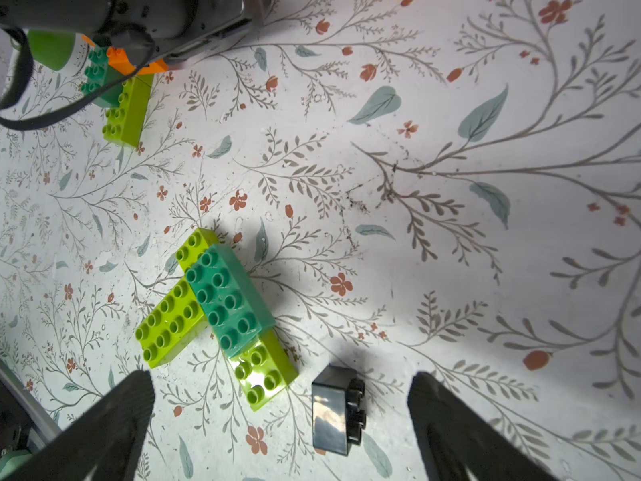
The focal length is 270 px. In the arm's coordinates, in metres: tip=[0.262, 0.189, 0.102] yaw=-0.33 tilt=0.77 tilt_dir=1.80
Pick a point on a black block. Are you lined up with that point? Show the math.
Black block: at (336, 386)
Where the gripper would land if it went straight down: (346, 341)
Gap right in the image ≈ 0.002 m
Gap up in the image ≈ -0.017 m
Image right, in the arm's axes = (cos(yaw), sin(yaw)) = (cos(-0.33), sin(-0.33)) = (0.946, -0.324)
Image up, in the arm's axes = (-sin(yaw), cos(yaw)) = (0.324, 0.946)
Move = gap right × image right + gap up × image up = 0.002 × (0.946, -0.324) + (-0.017) × (0.324, 0.946) = (-0.004, -0.017) m
New position = tip + move = (0.262, 0.189) + (-0.004, -0.017) = (0.258, 0.172) m
Length of the move = √((-0.004)² + (-0.017)²) = 0.017 m
Lined up (within 0.02 m)? 0.017 < 0.02, so yes
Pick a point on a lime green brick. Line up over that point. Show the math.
Lime green brick: at (176, 321)
Where the gripper would land if it went straight down: (346, 341)
Gap right in the image ≈ -0.106 m
Gap up in the image ≈ 0.009 m
Image right, in the arm's axes = (cos(yaw), sin(yaw)) = (cos(-0.33), sin(-0.33)) = (0.946, -0.324)
Image up, in the arm's axes = (-sin(yaw), cos(yaw)) = (0.324, 0.946)
Move = gap right × image right + gap up × image up = -0.106 × (0.946, -0.324) + 0.009 × (0.324, 0.946) = (-0.097, 0.043) m
New position = tip + move = (0.262, 0.189) + (-0.097, 0.043) = (0.165, 0.232) m
Length of the move = √((-0.097)² + 0.043²) = 0.106 m
Lined up before the move (within 0.02 m)? 0.106 ≥ 0.02, so no
